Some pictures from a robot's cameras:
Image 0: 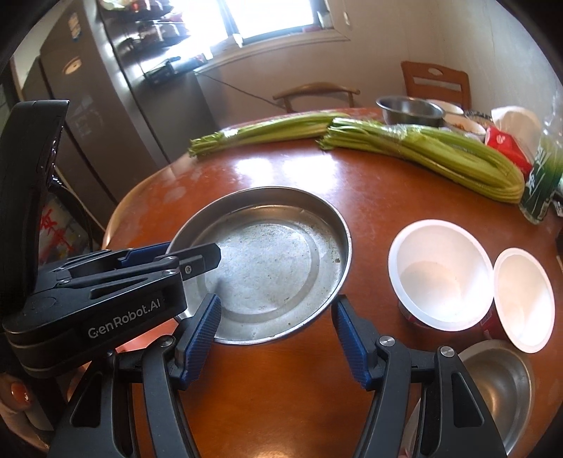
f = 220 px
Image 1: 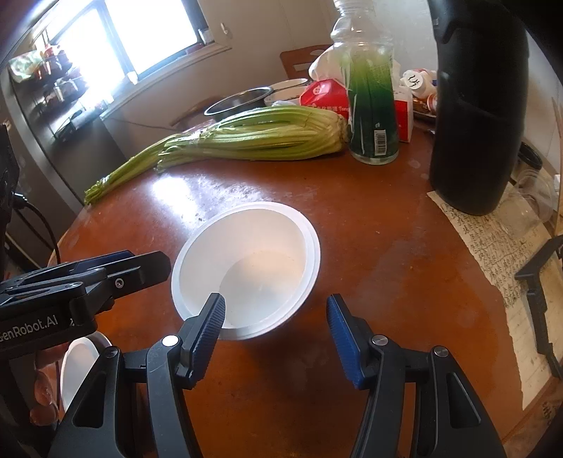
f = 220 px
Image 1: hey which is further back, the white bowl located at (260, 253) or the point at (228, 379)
the white bowl located at (260, 253)
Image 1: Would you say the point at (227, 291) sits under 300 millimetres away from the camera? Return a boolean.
true
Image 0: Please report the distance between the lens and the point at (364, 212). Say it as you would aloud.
two hundred sixty-nine millimetres
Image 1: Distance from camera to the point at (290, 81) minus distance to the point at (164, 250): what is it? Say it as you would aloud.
two hundred eight millimetres
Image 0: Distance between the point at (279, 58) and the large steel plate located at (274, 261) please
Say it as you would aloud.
one thousand two hundred sixty-five millimetres
